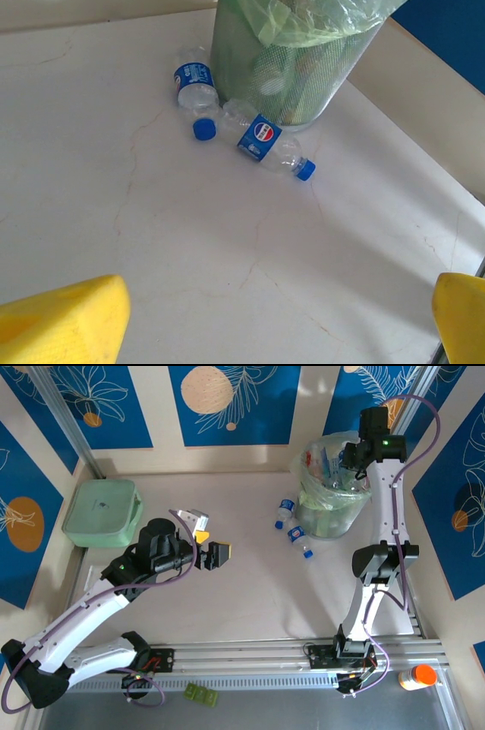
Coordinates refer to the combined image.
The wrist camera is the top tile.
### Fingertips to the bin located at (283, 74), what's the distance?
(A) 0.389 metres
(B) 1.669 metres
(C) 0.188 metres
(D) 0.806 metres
(A) 0.389 metres

